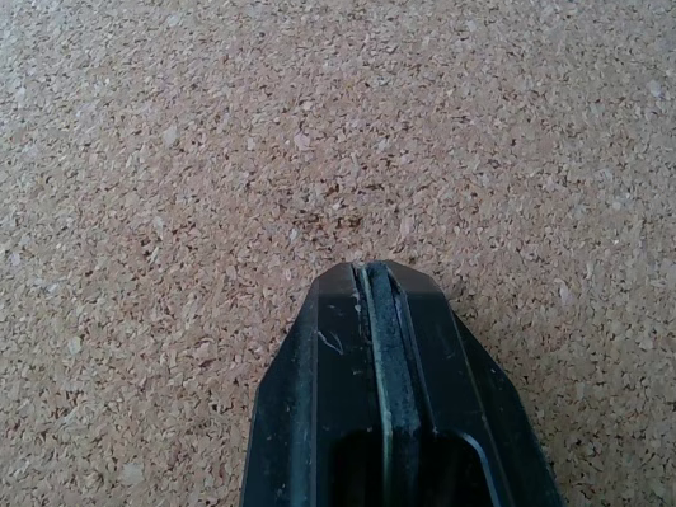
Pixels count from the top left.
At what distance from the camera does the surface at x=527, y=108 appear? No need to be exact.
12 cm
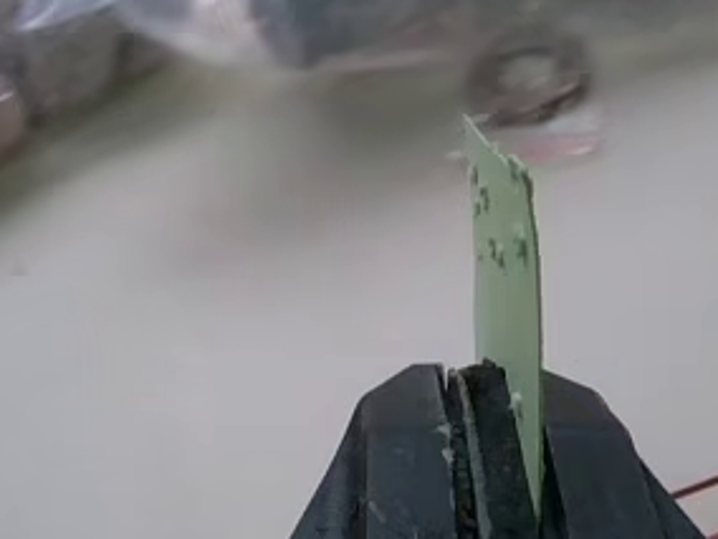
At what distance from the camera does the surface at x=312, y=110 appear? No need to be exact.
35 cm
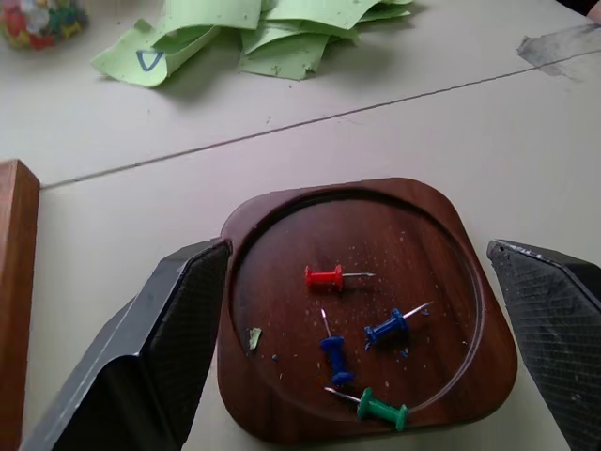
At what distance from the camera does the surface at x=249, y=206 appear? No need to be exact.
18 cm
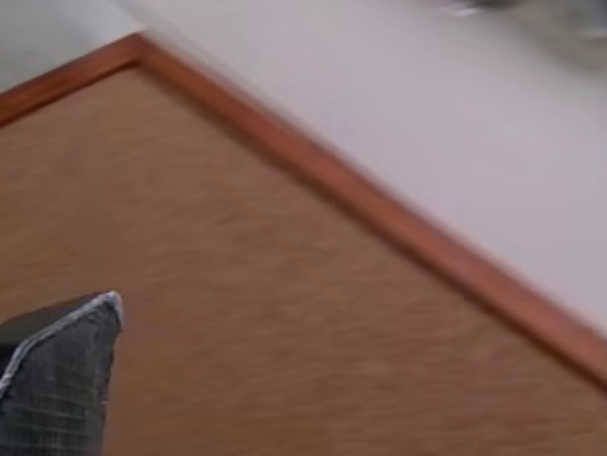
At what distance from the camera does the surface at x=156, y=105 appear? No need to be exact.
35 cm
